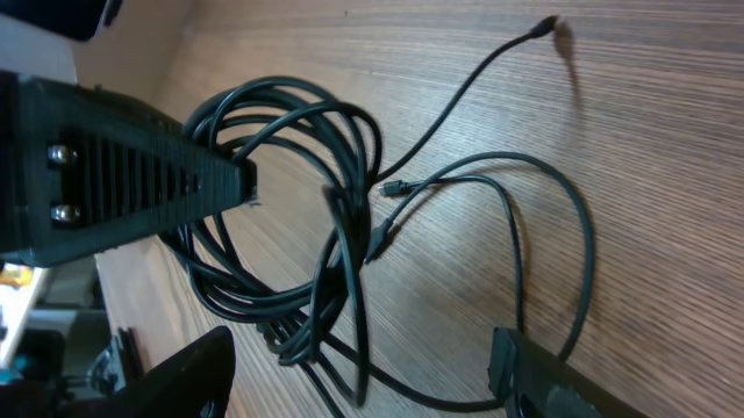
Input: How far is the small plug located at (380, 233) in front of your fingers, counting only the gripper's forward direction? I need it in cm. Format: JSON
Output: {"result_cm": 17.4}
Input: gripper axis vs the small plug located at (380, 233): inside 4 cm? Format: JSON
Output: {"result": false}
